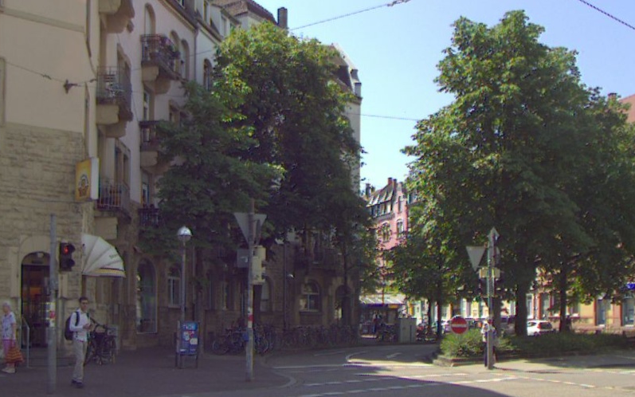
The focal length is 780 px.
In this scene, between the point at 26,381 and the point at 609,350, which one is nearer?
the point at 26,381

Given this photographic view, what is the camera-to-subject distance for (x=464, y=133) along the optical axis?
31.4 meters

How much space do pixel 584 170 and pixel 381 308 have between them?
1408 inches

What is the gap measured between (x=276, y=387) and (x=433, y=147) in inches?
714

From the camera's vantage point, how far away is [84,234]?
68.9ft

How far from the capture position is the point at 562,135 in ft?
104

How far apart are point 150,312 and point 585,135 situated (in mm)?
20238

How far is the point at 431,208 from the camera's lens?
107ft

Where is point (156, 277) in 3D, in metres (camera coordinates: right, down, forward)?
(-7.20, 3.34, 34.35)

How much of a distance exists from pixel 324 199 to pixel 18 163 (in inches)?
700

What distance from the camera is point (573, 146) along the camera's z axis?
32834 mm

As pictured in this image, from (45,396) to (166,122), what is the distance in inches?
543

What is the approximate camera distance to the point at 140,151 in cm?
3204

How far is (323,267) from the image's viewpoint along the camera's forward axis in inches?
1995

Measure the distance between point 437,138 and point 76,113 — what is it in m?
15.0

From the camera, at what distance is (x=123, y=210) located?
2565 centimetres

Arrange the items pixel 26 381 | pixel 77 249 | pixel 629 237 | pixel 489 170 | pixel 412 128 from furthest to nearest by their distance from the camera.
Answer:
pixel 629 237, pixel 489 170, pixel 412 128, pixel 77 249, pixel 26 381

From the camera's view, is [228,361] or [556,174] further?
[556,174]

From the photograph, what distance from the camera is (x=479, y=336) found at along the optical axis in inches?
1016

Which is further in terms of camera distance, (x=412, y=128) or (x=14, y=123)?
(x=412, y=128)

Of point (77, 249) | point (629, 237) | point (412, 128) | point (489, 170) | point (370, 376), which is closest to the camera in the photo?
point (370, 376)

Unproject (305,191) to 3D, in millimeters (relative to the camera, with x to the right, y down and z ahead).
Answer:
(-620, -258, 36238)

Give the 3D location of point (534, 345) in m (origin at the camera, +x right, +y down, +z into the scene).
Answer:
(8.10, 5.40, 30.36)
